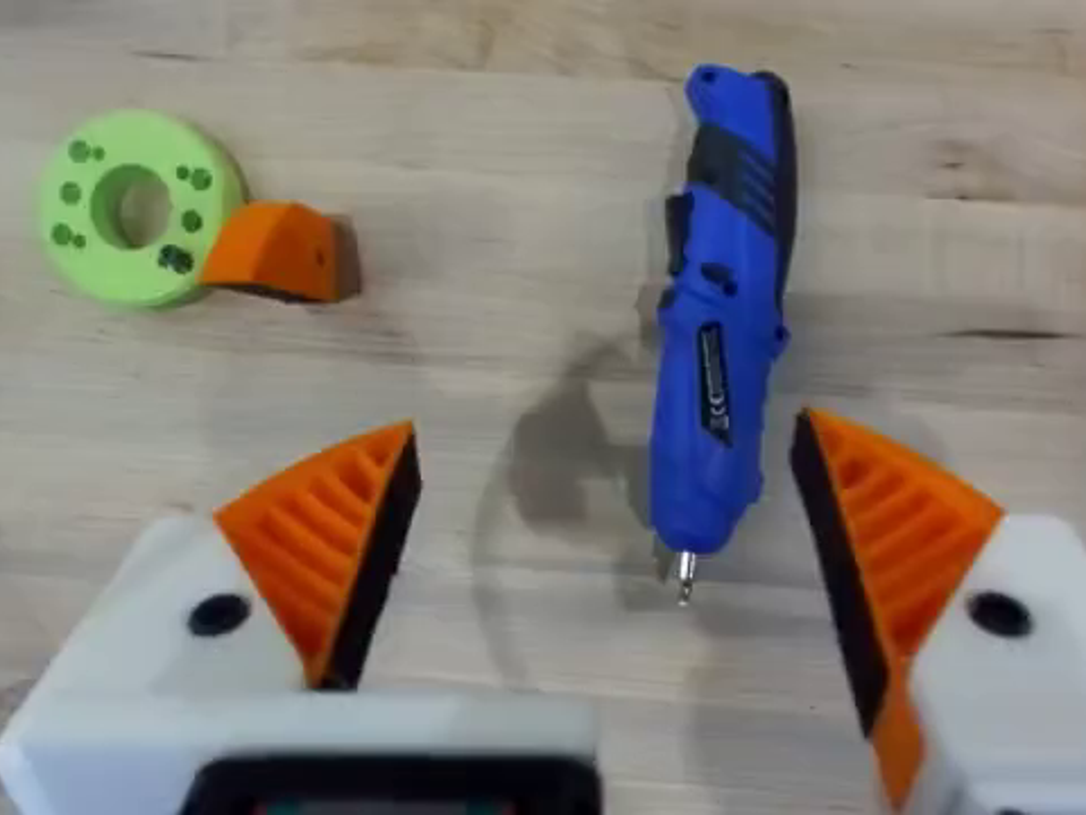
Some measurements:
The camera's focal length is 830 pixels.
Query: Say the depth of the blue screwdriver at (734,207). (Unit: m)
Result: Around 0.341 metres
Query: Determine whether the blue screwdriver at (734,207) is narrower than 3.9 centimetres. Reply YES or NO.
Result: NO
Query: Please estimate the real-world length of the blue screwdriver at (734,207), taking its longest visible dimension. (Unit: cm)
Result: Around 20.0 centimetres
